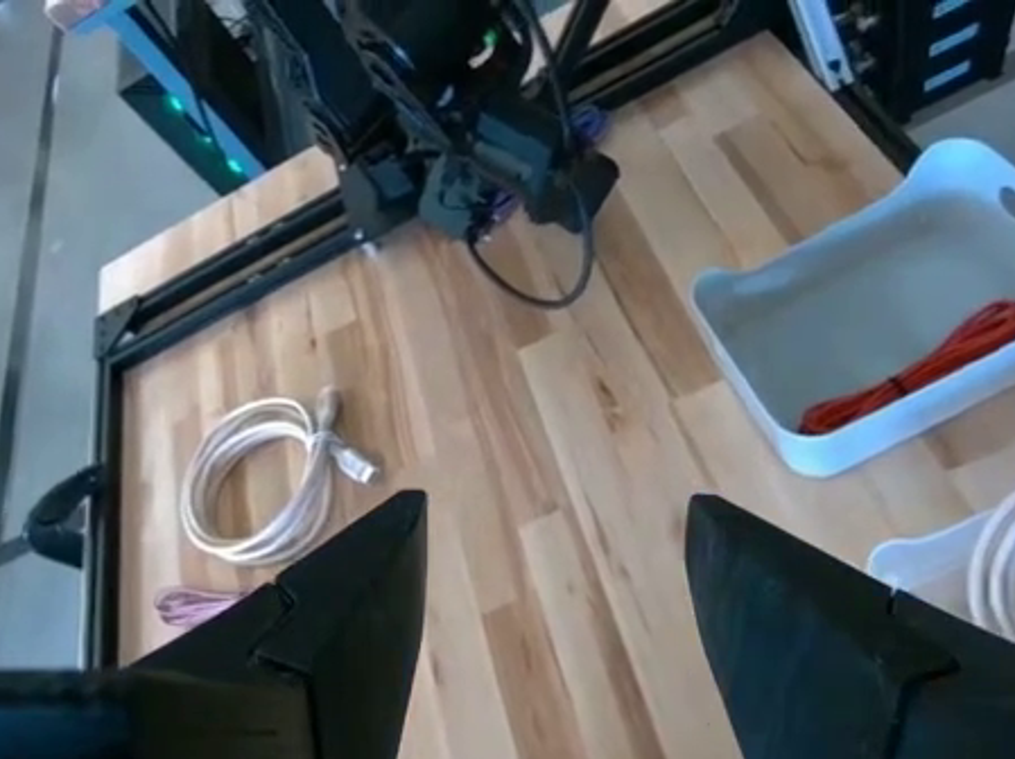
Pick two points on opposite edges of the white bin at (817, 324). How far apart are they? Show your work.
Physical span ~ 14.5 cm
Edges: (865, 212), (972, 406)
Apparent span = sqrt((972 - 865)**2 + (406 - 212)**2) = 222 px
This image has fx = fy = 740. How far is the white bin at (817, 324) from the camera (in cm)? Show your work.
Distance from the camera = focal length * physical span / apparent span = 740 * 14.5 / 222 = 48.3 cm
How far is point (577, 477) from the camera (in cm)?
53.1
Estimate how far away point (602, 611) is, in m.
0.481
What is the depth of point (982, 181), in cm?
45.7
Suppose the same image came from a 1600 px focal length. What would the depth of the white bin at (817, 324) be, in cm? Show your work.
Distance from the camera = focal length * physical span / apparent span = 1600 * 14.5 / 222 = 104.5 cm
